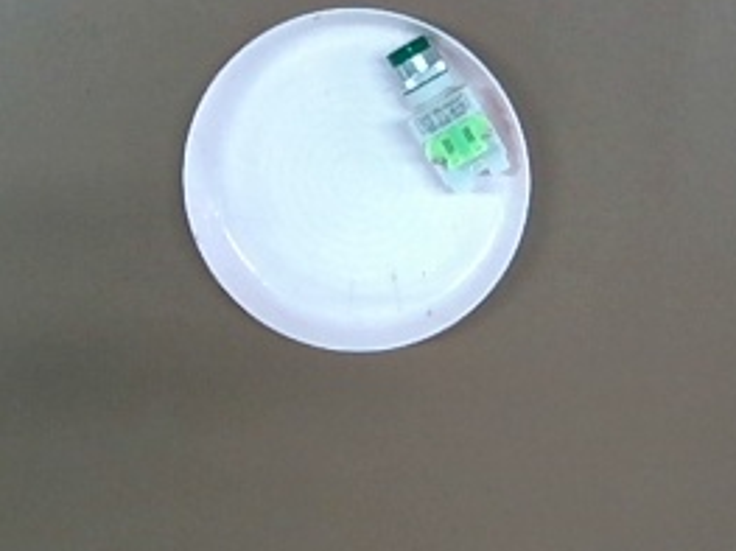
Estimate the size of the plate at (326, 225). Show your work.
Actual size ≈ 18.7 cm
Edges: (183, 180), (530, 180)
Apparent size = 530 − 183 = 347 px
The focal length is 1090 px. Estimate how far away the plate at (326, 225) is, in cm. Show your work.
Depth = focal length × actual size / apparent size = 1090 × 18.7 / 347 = 58.7 cm
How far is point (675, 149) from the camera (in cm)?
58.9
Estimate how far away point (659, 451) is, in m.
0.612
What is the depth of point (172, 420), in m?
0.616
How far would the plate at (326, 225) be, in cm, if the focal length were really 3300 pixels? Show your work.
Depth = focal length × actual size / apparent size = 3300 × 18.7 / 347 = 177.8 cm
